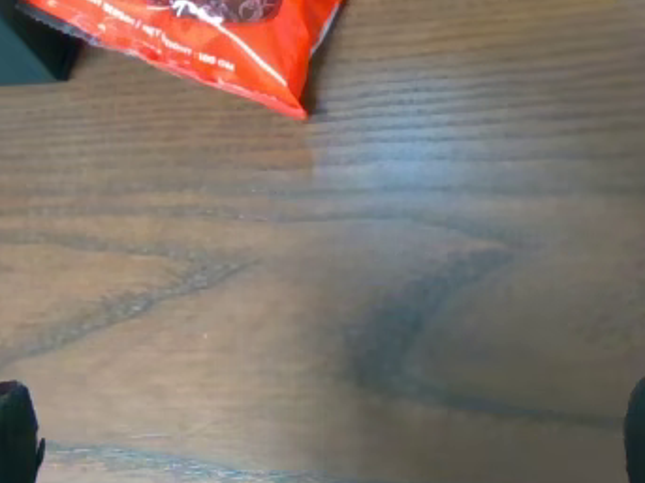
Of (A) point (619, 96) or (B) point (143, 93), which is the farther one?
(B) point (143, 93)

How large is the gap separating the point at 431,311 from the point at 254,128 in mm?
91

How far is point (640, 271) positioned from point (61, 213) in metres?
0.192

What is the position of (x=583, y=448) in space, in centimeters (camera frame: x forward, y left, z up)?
(16.5, -6.9, -5.5)

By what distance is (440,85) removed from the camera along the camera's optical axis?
212mm

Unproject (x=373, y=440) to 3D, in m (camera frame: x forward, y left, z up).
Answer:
(0.174, -0.014, -0.056)

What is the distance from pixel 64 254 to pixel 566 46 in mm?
190

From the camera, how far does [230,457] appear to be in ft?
0.587

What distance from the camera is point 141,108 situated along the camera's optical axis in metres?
0.231

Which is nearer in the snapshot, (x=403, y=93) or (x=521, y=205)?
(x=521, y=205)

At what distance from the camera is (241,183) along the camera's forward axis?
0.211 m

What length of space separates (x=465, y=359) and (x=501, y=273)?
28 mm

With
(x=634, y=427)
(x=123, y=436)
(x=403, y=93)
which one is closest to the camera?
(x=634, y=427)

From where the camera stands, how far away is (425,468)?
169mm

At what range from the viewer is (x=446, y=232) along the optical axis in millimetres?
193

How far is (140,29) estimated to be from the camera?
0.661 ft

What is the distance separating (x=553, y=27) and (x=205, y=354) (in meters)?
0.165

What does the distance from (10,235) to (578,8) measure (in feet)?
0.725

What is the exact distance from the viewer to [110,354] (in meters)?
0.197

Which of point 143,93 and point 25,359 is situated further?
point 143,93

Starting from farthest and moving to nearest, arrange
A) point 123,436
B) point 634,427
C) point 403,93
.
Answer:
point 403,93 > point 123,436 > point 634,427

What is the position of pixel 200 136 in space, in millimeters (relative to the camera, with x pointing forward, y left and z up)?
(222, 45, 39)

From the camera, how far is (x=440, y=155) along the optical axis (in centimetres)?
20.3
